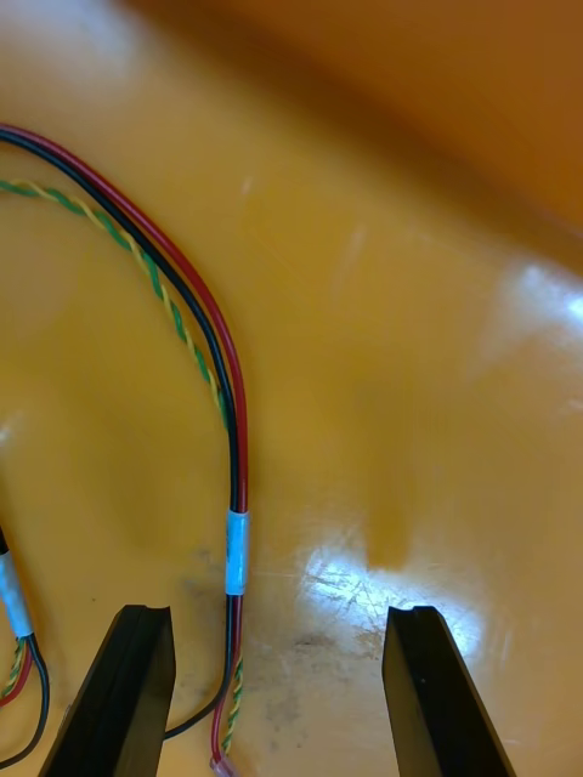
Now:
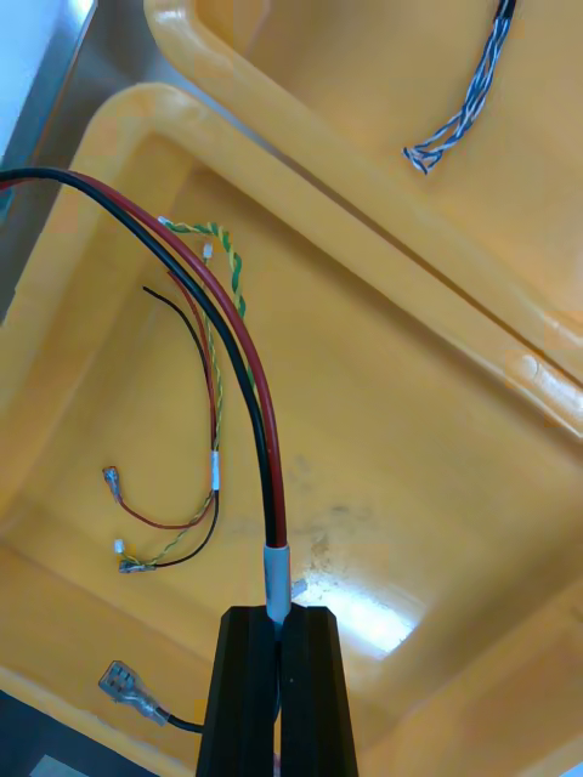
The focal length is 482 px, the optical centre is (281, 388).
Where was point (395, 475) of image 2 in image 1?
[428, 560]
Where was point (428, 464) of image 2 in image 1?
[505, 528]
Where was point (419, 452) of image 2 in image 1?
[483, 504]
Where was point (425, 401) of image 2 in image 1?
[490, 378]
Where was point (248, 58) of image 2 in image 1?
out of view
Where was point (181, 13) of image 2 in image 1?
out of view
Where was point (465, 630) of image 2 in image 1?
out of view
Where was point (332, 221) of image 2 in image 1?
out of view
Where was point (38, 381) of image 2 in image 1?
out of view
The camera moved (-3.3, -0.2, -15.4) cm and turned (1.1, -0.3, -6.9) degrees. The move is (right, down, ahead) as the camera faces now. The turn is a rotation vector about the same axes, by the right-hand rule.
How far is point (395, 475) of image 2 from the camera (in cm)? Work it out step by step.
In image 1: (428, 560)
Lens distortion: small
With the camera's turn undone = (428, 560) rotated by (-1.1, 0.3, 6.9) degrees = (409, 588)
Shift in y = 588 - 475 = 113 px
Pixels from centre = 588 - 388 = 200 px
Depth = (focal length * move down - pixels from centre * move ahead) / shift = (482 * (-0.2) - 200 * (-15.4)) / 113 = (-96.4 - (-3080)) / 113 = 2983.6 / 113 = 26.4 cm
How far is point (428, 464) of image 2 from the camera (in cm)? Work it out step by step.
In image 1: (505, 528)
Lens distortion: small
With the camera's turn undone = (505, 528) rotated by (-1.1, 0.3, 6.9) degrees = (490, 565)
Shift in y = 565 - 464 = 101 px
Pixels from centre = 565 - 388 = 177 px
Depth = (focal length * move down - pixels from centre * move ahead) / shift = (482 * (-0.2) - 177 * (-15.4)) / 101 = (-96.4 - (-2725.8)) / 101 = 2629.4 / 101 = 26.0 cm
